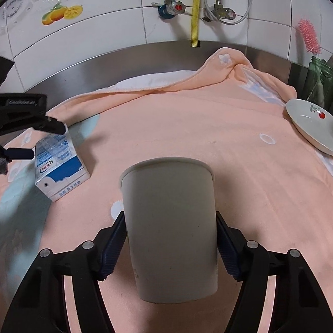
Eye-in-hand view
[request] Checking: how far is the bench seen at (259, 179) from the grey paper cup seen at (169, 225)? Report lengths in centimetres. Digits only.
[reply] 13.3
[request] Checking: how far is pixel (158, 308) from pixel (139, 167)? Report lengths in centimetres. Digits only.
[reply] 11.3
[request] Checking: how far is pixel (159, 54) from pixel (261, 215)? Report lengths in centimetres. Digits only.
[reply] 37.8
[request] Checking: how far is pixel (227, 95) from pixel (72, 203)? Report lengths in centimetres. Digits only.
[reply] 34.3
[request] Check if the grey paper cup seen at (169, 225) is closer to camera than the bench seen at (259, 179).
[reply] yes
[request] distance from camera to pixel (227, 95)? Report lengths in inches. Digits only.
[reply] 11.8
